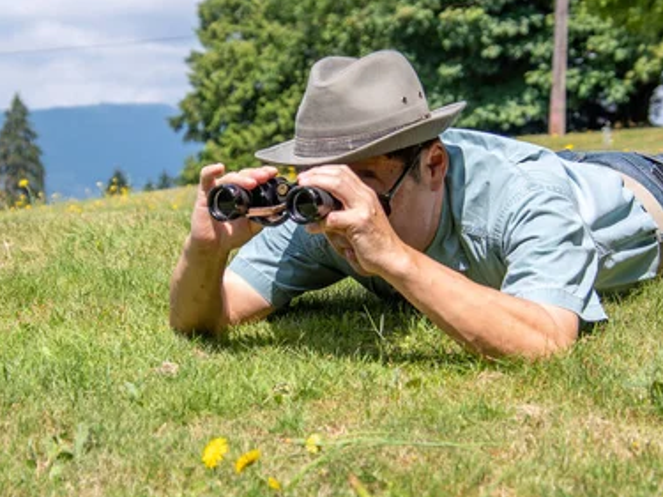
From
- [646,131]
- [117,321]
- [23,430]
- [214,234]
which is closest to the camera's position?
[23,430]

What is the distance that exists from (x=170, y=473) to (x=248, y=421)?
0.43m

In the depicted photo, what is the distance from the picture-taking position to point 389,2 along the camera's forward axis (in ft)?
94.3

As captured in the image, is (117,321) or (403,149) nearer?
(403,149)

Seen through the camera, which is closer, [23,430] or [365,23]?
[23,430]

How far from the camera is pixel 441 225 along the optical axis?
3.60m

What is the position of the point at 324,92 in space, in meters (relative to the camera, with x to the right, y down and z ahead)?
(-0.02, -0.51, 3.22)

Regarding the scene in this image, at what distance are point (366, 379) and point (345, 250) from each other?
0.45 m

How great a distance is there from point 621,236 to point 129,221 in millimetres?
3593

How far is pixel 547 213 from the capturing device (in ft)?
11.2

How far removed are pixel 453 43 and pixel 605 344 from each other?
25.0 metres

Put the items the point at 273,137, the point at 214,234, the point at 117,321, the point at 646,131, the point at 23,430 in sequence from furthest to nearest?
the point at 273,137 > the point at 646,131 > the point at 117,321 > the point at 214,234 > the point at 23,430

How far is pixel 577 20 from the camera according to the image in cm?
2774

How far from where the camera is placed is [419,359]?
11.9ft

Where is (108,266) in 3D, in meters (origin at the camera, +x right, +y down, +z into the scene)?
(-1.18, 0.09, 5.18)

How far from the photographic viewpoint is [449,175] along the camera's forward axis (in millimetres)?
3586

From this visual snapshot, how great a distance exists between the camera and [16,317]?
447 centimetres

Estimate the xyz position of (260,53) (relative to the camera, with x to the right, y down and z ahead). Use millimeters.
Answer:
(-2840, -7806, 39628)

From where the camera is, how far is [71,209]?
10.4 m

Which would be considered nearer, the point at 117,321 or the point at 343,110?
the point at 343,110

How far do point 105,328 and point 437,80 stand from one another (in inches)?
1024

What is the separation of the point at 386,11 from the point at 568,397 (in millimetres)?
26922

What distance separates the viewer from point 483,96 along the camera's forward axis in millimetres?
29408
